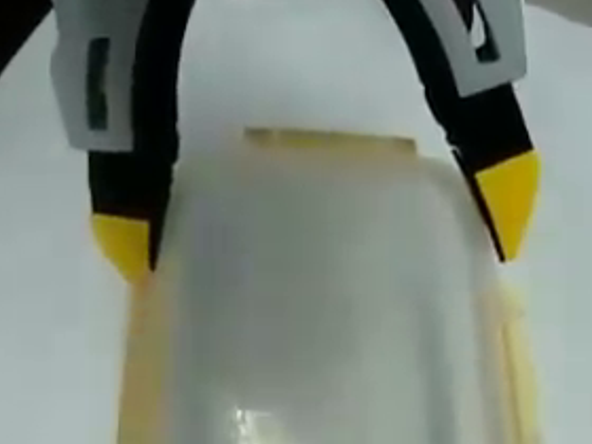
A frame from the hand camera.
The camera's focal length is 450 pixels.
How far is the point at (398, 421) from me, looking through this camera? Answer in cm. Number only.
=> 14.4
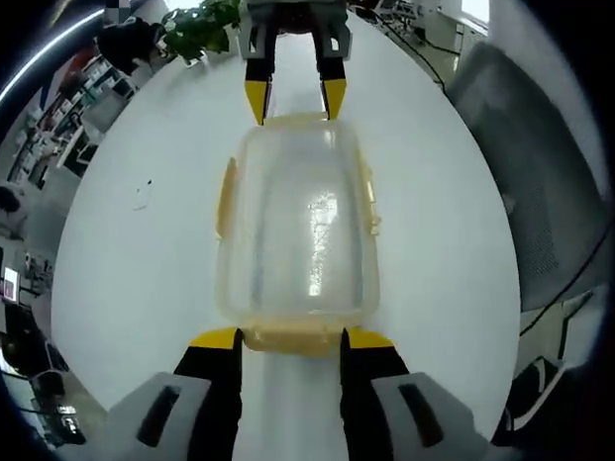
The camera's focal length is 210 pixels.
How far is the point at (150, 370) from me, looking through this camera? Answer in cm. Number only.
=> 19.6
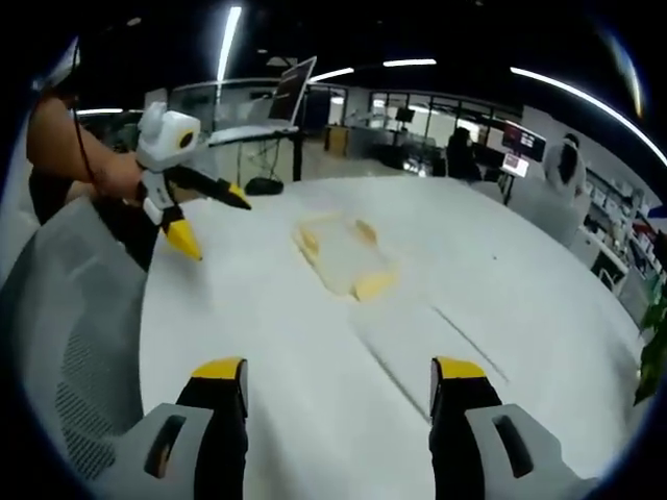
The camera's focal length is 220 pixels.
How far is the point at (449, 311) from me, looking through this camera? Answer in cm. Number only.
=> 25.1
